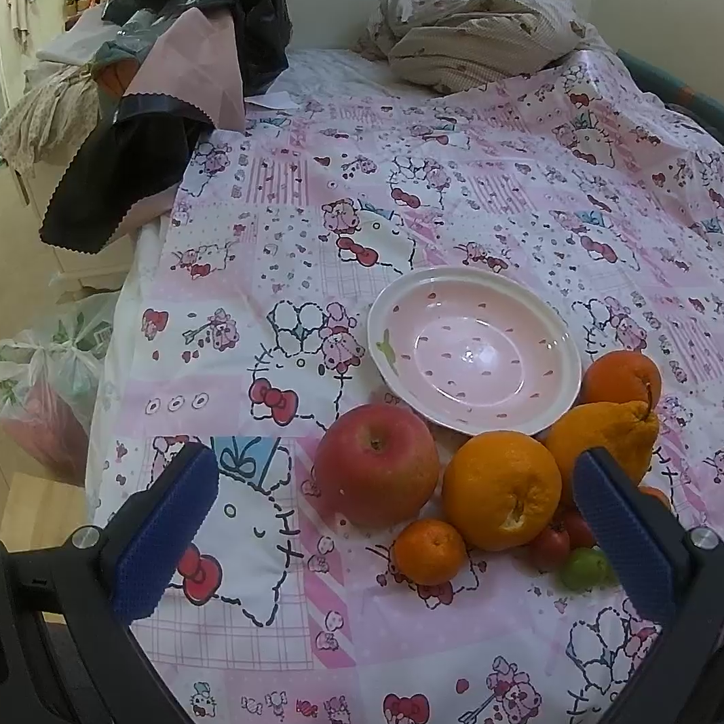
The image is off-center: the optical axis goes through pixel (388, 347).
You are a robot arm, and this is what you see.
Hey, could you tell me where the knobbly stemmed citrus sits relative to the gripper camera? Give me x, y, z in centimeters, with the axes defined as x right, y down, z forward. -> [14.3, 7.2, 25.4]
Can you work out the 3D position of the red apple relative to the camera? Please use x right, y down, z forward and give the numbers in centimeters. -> [-1.0, 8.0, 23.5]
